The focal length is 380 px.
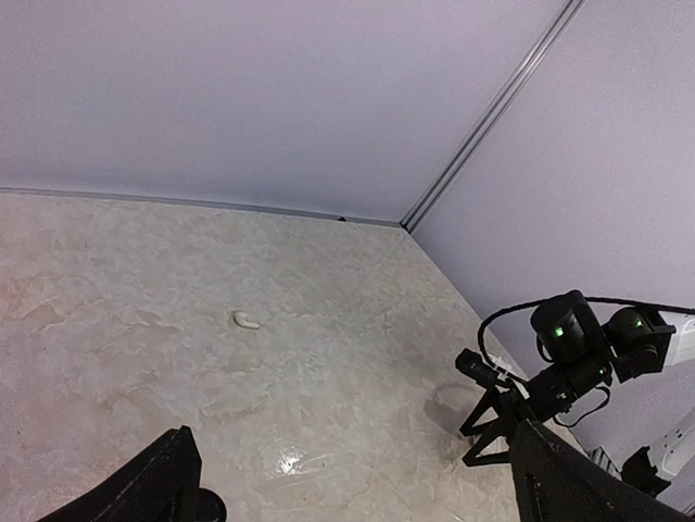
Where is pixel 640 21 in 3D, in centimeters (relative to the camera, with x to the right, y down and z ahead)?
(66.1, -54.5, 56.7)

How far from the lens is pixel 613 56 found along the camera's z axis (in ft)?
2.064

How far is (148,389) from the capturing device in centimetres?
30.1

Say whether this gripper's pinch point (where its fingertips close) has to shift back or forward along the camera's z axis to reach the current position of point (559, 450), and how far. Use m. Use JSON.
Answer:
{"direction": "back", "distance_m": 0.022}

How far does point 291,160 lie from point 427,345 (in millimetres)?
386

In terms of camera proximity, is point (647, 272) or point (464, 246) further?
point (464, 246)

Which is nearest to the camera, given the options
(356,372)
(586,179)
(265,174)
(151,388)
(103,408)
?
(103,408)

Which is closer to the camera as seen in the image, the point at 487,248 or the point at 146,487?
the point at 146,487

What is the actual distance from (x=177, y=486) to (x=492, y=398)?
17.04 inches

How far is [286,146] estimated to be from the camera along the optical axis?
61.3cm

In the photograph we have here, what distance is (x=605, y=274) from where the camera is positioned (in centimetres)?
68.1

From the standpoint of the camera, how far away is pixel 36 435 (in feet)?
0.675

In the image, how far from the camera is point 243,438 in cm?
32.1

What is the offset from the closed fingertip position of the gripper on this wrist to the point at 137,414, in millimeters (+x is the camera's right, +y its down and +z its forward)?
(-182, 80, 183)

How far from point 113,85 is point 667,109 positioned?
979 millimetres

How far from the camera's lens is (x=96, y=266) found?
359mm

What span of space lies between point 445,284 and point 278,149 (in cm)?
46.3

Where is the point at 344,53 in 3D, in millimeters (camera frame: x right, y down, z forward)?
(-6, -320, 533)

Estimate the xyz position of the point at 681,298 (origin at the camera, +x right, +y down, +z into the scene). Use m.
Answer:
(0.666, 0.073, 0.562)

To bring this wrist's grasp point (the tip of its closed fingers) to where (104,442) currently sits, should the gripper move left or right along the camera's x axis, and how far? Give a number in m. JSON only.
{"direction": "left", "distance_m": 0.197}

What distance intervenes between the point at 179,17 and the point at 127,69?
8.8cm

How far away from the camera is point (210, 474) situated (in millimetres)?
275

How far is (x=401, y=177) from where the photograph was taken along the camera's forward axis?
0.854m

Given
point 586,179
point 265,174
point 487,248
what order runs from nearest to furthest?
point 265,174, point 586,179, point 487,248

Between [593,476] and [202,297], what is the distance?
425mm

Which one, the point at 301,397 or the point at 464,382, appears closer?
the point at 301,397

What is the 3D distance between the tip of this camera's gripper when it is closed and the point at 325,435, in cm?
30.9
